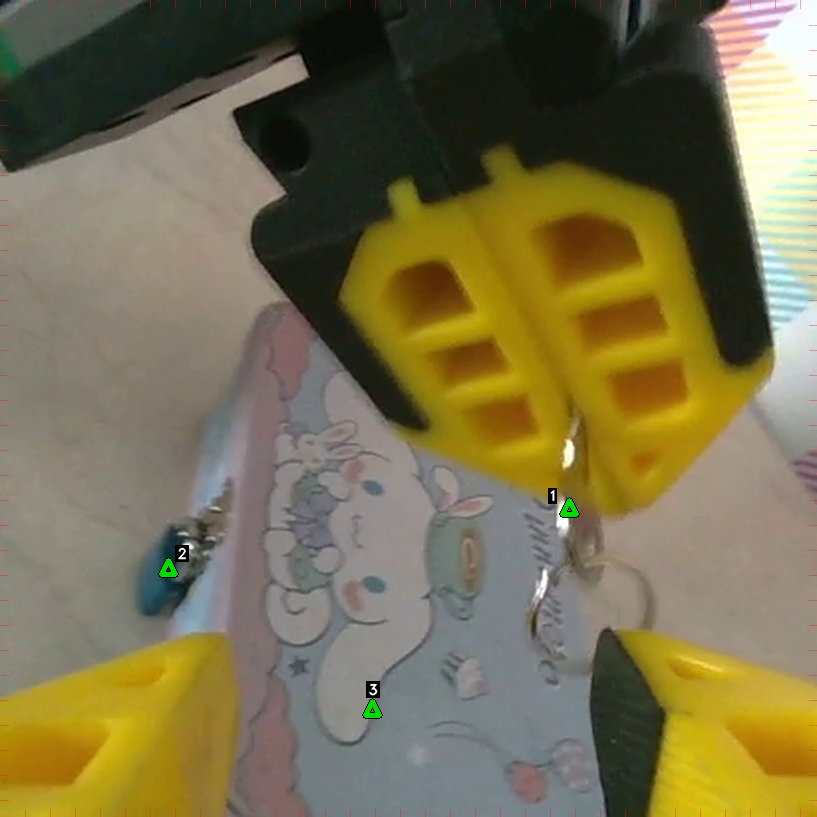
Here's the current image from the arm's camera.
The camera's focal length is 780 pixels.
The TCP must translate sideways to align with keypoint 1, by 22mm to the right.
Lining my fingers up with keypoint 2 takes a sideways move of 83mm to the left.
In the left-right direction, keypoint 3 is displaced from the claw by 11mm to the left.
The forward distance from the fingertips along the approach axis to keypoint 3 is 88mm.
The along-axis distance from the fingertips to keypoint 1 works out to 23mm.
